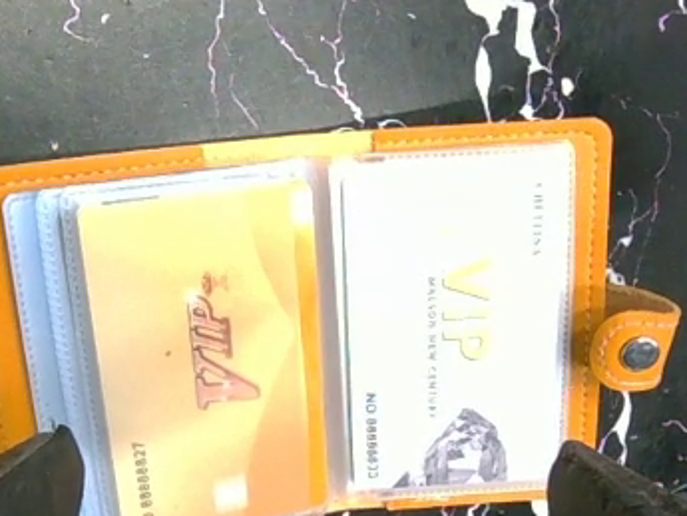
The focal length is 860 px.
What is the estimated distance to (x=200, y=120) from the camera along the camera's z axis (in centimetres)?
20.3

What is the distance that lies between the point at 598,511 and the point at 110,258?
0.12 meters

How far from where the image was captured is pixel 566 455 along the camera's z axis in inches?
5.49

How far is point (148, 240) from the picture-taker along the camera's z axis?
0.19 m

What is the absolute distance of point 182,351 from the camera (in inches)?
7.77

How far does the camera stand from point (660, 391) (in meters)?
0.28

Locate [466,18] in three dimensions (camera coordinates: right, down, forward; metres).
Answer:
(0.031, -0.060, 0.226)

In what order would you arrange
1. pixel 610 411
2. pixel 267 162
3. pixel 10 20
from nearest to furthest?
pixel 10 20 → pixel 267 162 → pixel 610 411

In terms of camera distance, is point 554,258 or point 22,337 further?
point 554,258

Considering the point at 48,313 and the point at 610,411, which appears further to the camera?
the point at 610,411

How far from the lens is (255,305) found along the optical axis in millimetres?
203

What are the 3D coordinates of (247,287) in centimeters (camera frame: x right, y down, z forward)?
(-2.2, 0.7, 20.1)

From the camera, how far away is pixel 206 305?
0.649ft

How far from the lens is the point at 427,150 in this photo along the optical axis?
212 millimetres

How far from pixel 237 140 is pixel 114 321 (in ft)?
0.17

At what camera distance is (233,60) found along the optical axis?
204 millimetres

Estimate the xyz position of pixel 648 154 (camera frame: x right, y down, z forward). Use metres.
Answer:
(0.089, -0.030, 0.258)

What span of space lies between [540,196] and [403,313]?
4.4 centimetres

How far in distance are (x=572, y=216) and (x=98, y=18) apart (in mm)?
121

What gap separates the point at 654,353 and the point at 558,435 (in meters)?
0.04

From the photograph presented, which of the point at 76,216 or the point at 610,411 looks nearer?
the point at 76,216

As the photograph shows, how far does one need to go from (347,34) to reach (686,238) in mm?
129

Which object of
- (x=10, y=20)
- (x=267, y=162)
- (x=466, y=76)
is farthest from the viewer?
(x=466, y=76)
